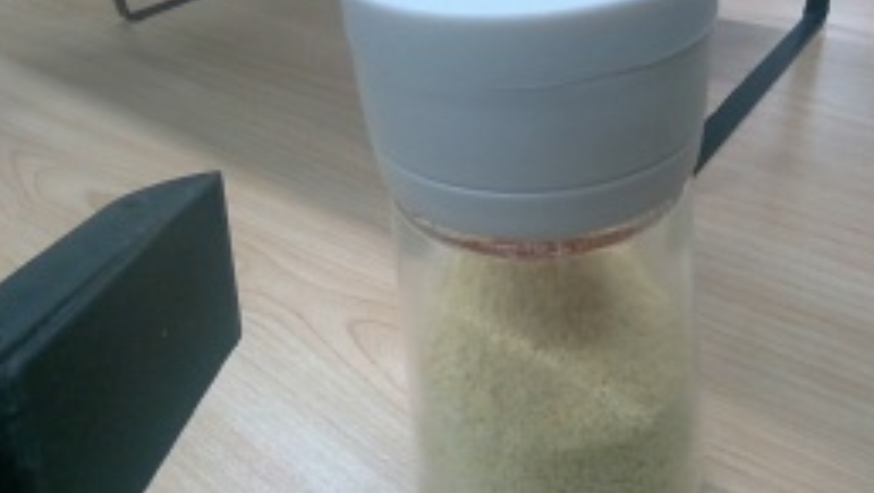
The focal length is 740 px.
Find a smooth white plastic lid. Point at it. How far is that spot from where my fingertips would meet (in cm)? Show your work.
Where the fingertips would meet: pixel (580, 202), depth ~ 11.2 cm
Smooth white plastic lid: pixel (532, 5), depth ~ 9.5 cm
Ahead = object depth - fingertip depth = 9.5 - 11.2 = -1.7 cm
Right of the fingertips ~ -0.8 cm
Down from the fingertips ~ -2.7 cm
Total distance = sqrt(ahead**2 + right**2 + down**2) = sqrt((-1.7)**2 + (-0.8)**2 + (-2.7)**2) = 3.3 cm
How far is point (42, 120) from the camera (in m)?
0.387
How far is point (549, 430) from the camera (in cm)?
13.5
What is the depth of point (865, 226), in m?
0.281
